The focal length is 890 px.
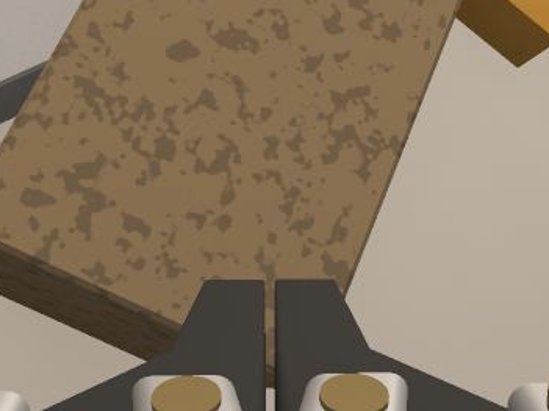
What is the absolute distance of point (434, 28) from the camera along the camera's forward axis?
0.128 m

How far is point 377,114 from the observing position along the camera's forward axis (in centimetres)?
12.3

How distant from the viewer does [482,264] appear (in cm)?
22.6

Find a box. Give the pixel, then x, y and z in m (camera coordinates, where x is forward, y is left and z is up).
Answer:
(247, 50), at (0.121, 0.004, 0.021)

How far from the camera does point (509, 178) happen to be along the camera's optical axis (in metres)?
0.233

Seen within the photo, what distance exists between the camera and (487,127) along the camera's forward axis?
234 millimetres

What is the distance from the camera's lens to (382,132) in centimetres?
12.3
